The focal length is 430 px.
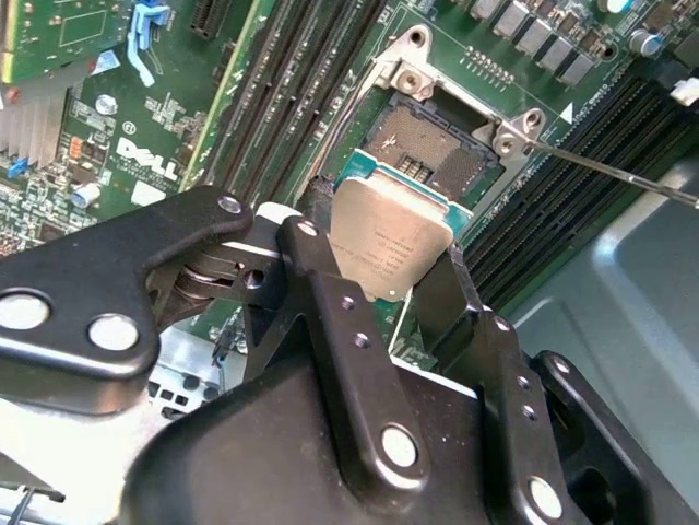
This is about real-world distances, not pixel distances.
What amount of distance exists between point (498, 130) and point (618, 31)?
51 millimetres

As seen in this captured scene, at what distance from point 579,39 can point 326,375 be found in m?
0.153

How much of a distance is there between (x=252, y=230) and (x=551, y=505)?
84 millimetres

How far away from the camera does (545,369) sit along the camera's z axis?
0.111 meters

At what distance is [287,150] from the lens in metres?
0.177

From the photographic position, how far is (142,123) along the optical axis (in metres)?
0.175

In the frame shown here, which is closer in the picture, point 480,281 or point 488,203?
point 488,203

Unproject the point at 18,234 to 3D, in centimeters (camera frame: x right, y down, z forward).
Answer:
(-16.2, -1.3, 20.9)

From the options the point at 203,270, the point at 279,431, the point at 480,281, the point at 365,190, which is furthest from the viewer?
the point at 480,281

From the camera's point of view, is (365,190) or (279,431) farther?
(365,190)

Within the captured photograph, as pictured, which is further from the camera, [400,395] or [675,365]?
[675,365]

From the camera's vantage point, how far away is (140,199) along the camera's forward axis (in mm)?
195

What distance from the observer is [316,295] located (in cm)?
8.2

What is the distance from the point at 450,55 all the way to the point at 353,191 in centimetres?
6.8

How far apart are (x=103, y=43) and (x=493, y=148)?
0.141 m

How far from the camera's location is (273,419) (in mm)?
62

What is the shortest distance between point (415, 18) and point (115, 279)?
0.135 metres

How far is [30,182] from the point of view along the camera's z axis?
0.630 feet

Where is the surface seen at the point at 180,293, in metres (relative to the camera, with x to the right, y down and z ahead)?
(-0.039, 0.008, 0.099)

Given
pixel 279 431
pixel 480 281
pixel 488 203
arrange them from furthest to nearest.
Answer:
pixel 480 281 > pixel 488 203 > pixel 279 431

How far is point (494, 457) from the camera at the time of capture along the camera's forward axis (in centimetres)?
7.4

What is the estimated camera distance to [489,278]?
212mm

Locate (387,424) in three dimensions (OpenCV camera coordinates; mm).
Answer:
(6, 24, 63)
